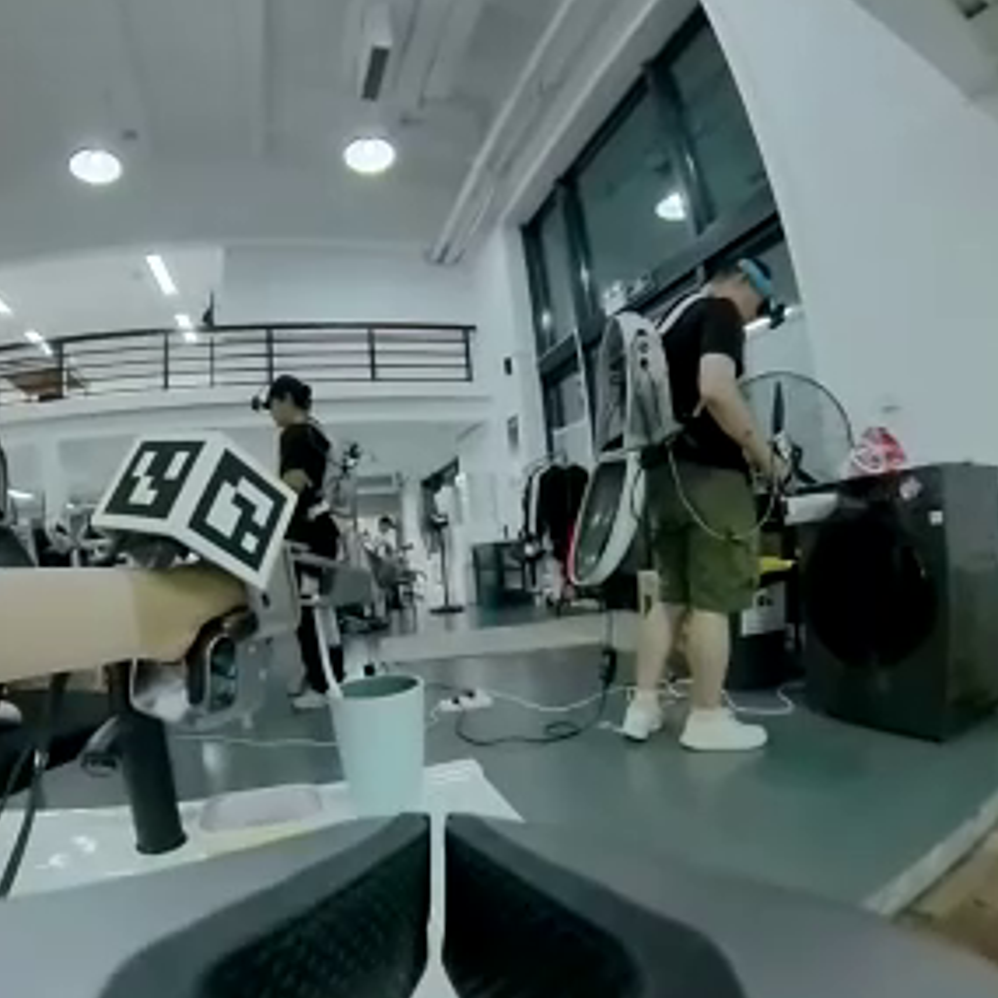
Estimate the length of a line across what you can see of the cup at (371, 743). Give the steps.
True size: about 7.6 cm
Endpoints: (339, 745), (426, 742)
Apparent size = sqrt((426 - 339)^2 + (745 - 742)^2) = 87 px
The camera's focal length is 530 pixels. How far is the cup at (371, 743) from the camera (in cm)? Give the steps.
Depth = focal length * true size / apparent size = 530 * 7.6 / 87 = 46.3 cm
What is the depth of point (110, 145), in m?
4.607
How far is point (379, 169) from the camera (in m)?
5.099
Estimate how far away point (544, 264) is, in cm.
567.3
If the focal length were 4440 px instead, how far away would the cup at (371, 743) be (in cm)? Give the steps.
Depth = focal length * true size / apparent size = 4440 * 7.6 / 87 = 387.9 cm
